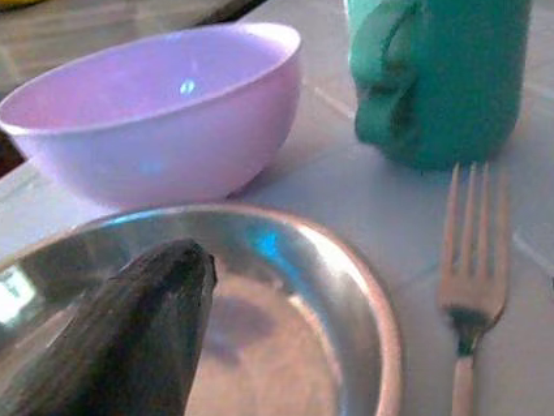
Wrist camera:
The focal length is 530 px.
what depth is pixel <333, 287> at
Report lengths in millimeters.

It's about 157 mm away.

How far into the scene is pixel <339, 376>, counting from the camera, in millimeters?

Estimated at 146 mm.

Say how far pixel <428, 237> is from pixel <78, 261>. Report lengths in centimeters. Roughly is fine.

Roughly 13 cm in a straight line.

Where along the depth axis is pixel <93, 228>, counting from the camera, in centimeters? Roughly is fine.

Close to 20 cm.

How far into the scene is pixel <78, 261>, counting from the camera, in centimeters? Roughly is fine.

20 cm or so.

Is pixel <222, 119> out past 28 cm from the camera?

no

